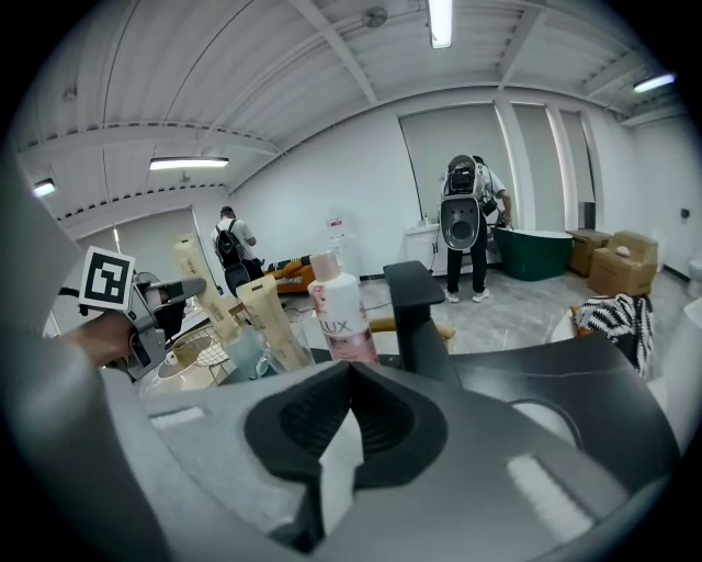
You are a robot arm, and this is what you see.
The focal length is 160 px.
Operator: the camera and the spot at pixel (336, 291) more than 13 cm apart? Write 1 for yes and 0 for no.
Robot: 1
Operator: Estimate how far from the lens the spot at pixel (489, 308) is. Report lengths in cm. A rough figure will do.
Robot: Looks like 137 cm.
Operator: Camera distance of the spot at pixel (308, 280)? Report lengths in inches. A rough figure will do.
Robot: I'd say 108 in.
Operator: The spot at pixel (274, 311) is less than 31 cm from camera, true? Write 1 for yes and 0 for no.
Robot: 1
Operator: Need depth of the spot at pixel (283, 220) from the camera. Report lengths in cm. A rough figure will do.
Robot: Estimated at 317 cm.
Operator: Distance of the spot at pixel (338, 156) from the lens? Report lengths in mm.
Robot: Maybe 2363 mm.
